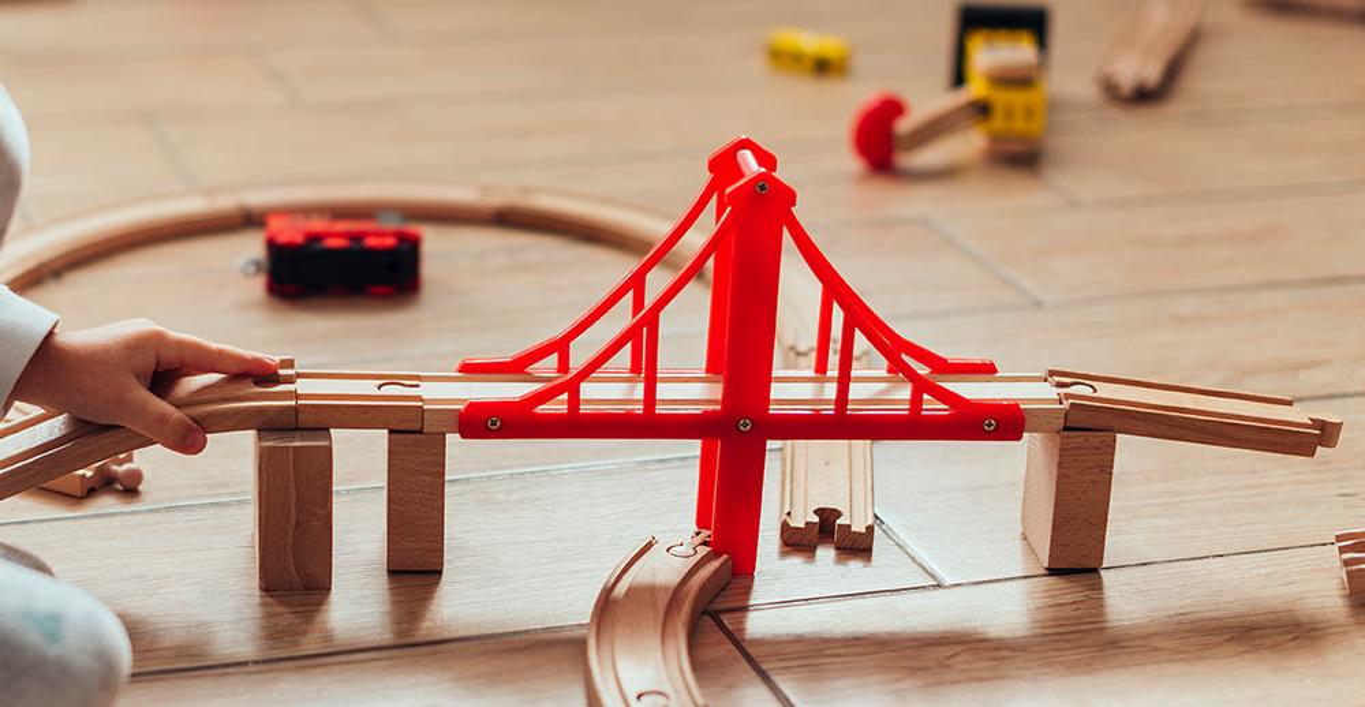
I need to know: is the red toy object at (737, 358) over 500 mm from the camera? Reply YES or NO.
YES
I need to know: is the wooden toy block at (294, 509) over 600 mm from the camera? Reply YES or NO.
YES
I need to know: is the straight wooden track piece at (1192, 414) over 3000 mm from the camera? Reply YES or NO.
NO
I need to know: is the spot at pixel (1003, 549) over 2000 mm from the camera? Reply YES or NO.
NO
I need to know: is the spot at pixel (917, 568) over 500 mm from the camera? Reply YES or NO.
YES
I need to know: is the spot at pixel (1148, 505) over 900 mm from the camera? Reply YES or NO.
YES
